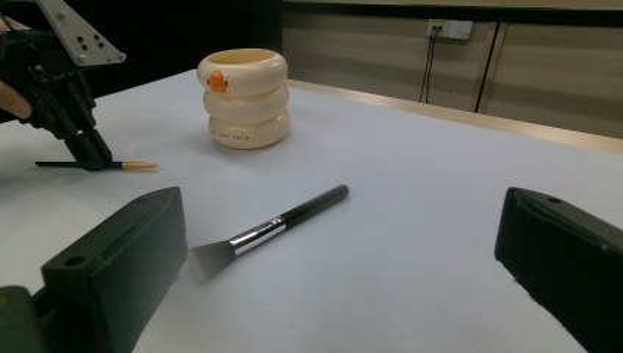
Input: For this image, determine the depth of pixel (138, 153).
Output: Approximately 382mm
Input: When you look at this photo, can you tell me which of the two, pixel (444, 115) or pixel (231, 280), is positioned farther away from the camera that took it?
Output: Pixel (444, 115)
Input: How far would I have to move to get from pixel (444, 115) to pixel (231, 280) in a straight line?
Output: Approximately 422mm
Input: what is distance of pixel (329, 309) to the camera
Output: Approximately 201mm
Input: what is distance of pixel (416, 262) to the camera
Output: Approximately 230mm
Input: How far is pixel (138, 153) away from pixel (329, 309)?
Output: Approximately 305mm
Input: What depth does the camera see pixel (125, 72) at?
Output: Approximately 994mm
